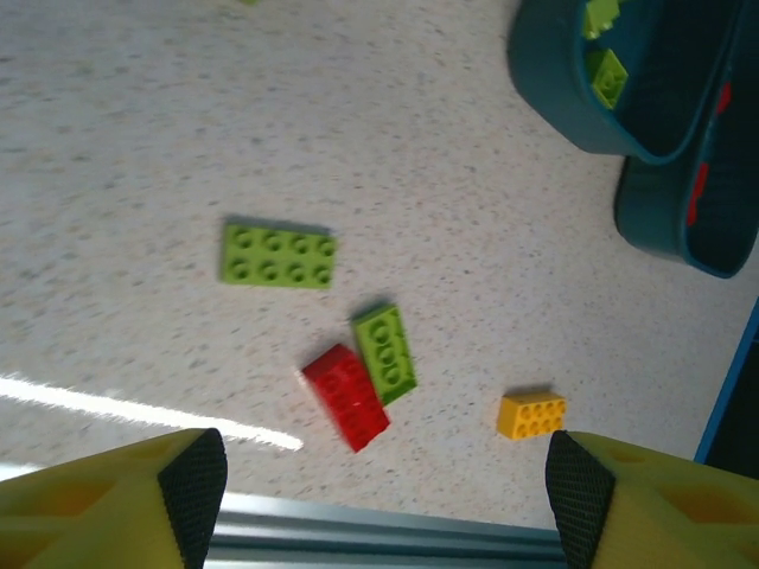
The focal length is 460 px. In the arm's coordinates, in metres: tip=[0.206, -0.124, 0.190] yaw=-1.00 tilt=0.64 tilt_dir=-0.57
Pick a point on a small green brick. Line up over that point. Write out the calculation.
Small green brick: pixel (262, 257)
Going straight down, the gripper lands at: (192, 287)
Offset right in the picture ≈ 0.035 m
Offset up in the picture ≈ 0.014 m
Picture right, in the arm's axes = (cos(yaw), sin(yaw)) = (cos(-1.00), sin(-1.00)) = (0.540, -0.841)
Picture up, in the arm's axes = (-sin(yaw), cos(yaw)) = (0.841, 0.540)
Move = offset right × picture right + offset up × picture up = 0.035 × (0.540, -0.841) + 0.014 × (0.841, 0.540) = (0.031, -0.022) m
Goal = tip + move = (0.206, -0.124) + (0.031, -0.022) = (0.237, -0.146) m
Distance to move = √(0.031² + (-0.022)²) = 0.038 m
Already lined up (within 0.02 m)? 0.038 ≥ 0.02, so no
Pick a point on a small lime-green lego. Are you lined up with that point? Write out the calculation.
Small lime-green lego: pixel (607, 76)
Going straight down, the gripper lands at: (192, 287)
Offset right in the picture ≈ 0.306 m
Offset up in the picture ≈ 0.132 m
Picture right, in the arm's axes = (cos(yaw), sin(yaw)) = (cos(-1.00), sin(-1.00)) = (0.540, -0.841)
Picture up, in the arm's axes = (-sin(yaw), cos(yaw)) = (0.841, 0.540)
Move = offset right × picture right + offset up × picture up = 0.306 × (0.540, -0.841) + 0.132 × (0.841, 0.540) = (0.276, -0.186) m
Goal = tip + move = (0.206, -0.124) + (0.276, -0.186) = (0.482, -0.310) m
Distance to move = √(0.276² + (-0.186)²) = 0.333 m
Lined up (within 0.02 m)? 0.333 ≥ 0.02, so no
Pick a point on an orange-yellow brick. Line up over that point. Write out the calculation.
Orange-yellow brick: pixel (530, 414)
Going straight down, the gripper lands at: (192, 287)
Offset right in the picture ≈ 0.253 m
Offset up in the picture ≈ -0.137 m
Picture right, in the arm's axes = (cos(yaw), sin(yaw)) = (cos(-1.00), sin(-1.00)) = (0.540, -0.841)
Picture up, in the arm's axes = (-sin(yaw), cos(yaw)) = (0.841, 0.540)
Move = offset right × picture right + offset up × picture up = 0.253 × (0.540, -0.841) + (-0.137) × (0.841, 0.540) = (0.021, -0.287) m
Goal = tip + move = (0.206, -0.124) + (0.021, -0.287) = (0.227, -0.411) m
Distance to move = √(0.021² + (-0.287)²) = 0.288 m
Already lined up (within 0.02 m)? 0.288 ≥ 0.02, so no
